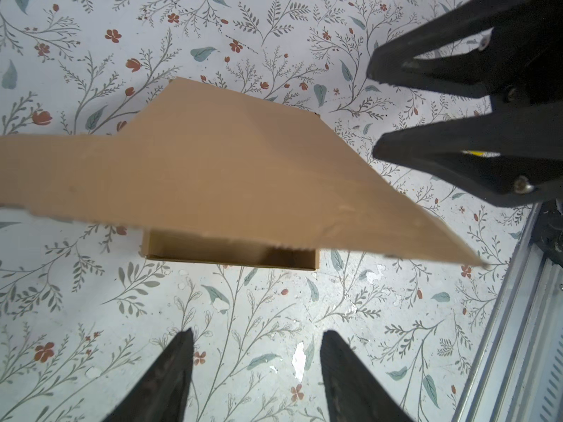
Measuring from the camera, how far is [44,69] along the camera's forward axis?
0.702 ft

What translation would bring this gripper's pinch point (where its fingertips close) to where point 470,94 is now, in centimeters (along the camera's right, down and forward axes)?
(10.2, -10.4, 3.1)

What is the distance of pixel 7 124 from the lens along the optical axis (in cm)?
19.6

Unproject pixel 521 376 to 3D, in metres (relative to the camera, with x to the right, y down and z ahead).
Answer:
(0.302, 0.195, 0.331)

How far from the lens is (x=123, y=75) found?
0.780ft

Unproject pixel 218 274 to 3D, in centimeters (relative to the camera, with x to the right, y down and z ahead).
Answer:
(-6.5, 6.0, 23.4)

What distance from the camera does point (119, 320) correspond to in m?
0.20

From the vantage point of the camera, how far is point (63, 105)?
0.21 m

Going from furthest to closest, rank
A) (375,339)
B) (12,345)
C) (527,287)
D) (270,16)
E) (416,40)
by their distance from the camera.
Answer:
(527,287), (270,16), (375,339), (12,345), (416,40)

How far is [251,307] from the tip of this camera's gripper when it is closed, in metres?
0.15

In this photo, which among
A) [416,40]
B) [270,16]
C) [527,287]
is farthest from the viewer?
[527,287]

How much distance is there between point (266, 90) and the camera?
28.9cm

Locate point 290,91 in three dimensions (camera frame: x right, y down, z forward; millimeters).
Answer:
(10, -141, 300)

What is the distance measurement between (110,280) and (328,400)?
0.674 ft

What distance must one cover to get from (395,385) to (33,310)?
357mm

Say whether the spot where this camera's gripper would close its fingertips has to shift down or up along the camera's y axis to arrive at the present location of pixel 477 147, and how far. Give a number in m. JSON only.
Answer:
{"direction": "up", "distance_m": 0.070}

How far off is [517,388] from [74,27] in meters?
0.65

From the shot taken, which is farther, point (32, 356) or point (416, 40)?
point (32, 356)

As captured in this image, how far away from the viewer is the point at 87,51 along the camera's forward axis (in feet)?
0.76

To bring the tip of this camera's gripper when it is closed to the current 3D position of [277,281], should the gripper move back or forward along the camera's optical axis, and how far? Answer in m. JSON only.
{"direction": "forward", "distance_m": 0.157}

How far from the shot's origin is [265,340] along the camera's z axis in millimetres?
237

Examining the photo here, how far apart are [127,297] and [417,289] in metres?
0.32

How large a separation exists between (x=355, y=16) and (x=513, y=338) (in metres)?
0.47

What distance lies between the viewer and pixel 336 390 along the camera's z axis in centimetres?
8.2

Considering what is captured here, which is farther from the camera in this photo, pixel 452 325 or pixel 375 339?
pixel 452 325

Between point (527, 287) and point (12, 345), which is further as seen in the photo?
point (527, 287)

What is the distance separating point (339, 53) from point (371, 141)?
5.00 inches
